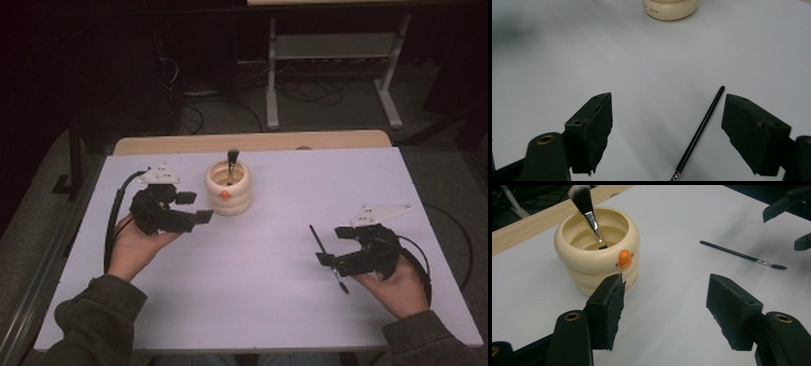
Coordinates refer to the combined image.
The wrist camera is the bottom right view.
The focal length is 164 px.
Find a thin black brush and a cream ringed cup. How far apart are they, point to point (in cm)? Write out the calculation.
Thin black brush: pixel (741, 254), depth ~ 32.2 cm
Cream ringed cup: pixel (585, 257), depth ~ 17.4 cm
Offset across the image ~ 24.9 cm
Depth offset = 32.2 - 17.4 = 14.8 cm
Straight-line distance = sqrt(offset across the image**2 + depth offset**2) = sqrt(24.9**2 + 14.8**2) = 29.0 cm
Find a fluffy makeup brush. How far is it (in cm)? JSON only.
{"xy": [587, 213], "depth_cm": 20.5}
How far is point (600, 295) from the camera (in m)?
0.075
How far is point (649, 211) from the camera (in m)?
0.384
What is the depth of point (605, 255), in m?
0.176
